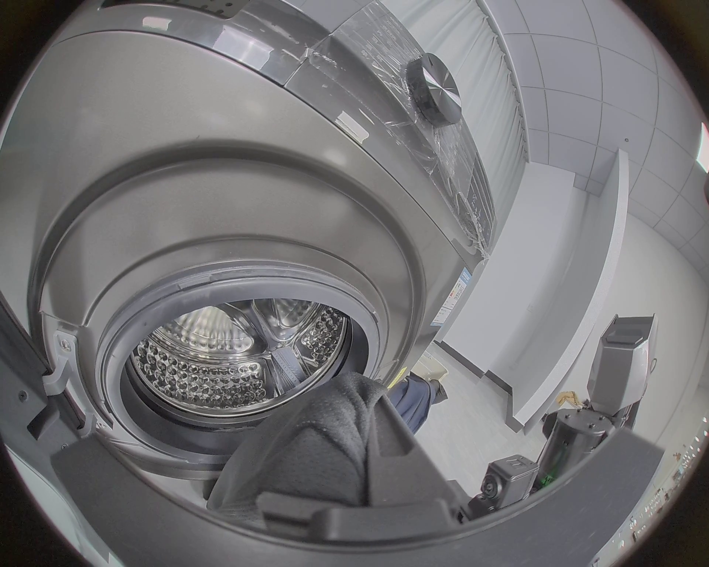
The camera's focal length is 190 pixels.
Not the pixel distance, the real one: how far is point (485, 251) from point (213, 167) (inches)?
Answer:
approx. 14.0 in
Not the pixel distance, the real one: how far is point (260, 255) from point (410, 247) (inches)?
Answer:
approx. 5.2 in
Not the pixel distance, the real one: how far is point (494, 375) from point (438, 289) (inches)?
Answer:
approx. 105.8 in
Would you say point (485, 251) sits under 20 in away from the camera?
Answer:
yes
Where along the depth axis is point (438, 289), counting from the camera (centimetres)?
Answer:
approx. 25.5 cm
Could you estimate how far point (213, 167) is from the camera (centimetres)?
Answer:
approx. 7.4 cm
